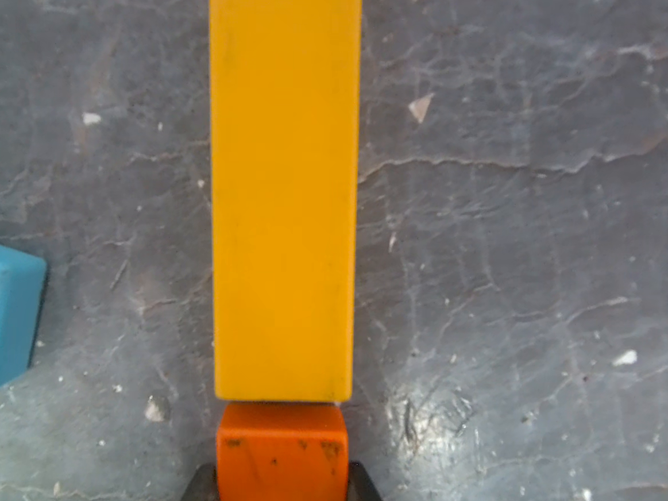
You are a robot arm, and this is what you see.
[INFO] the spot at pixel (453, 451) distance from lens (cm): 10
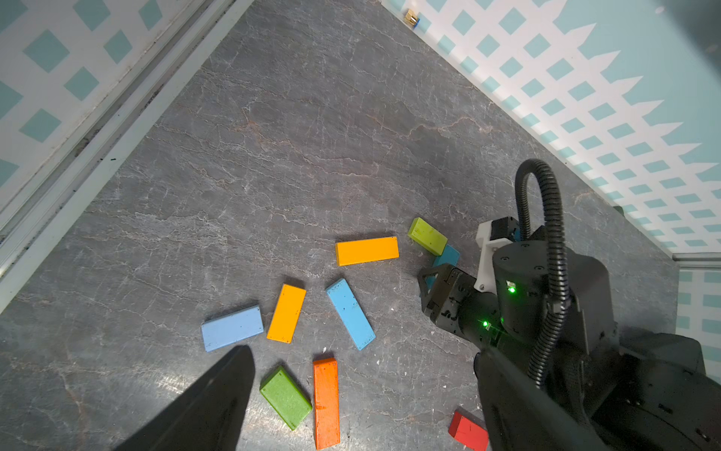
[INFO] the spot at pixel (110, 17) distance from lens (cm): 28
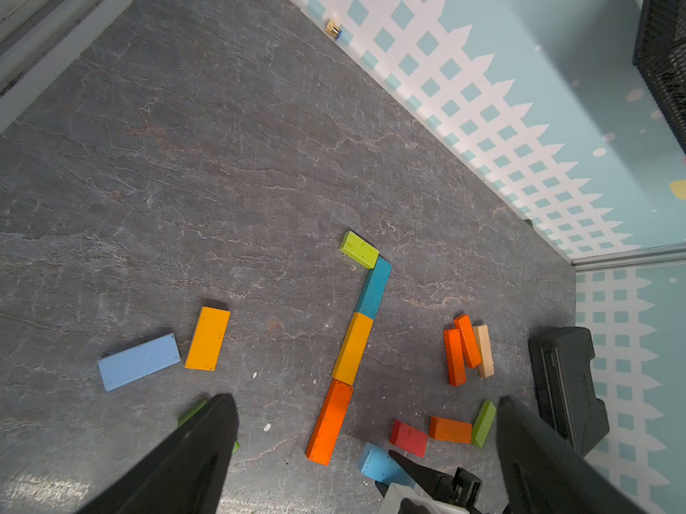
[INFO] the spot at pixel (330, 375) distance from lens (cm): 40
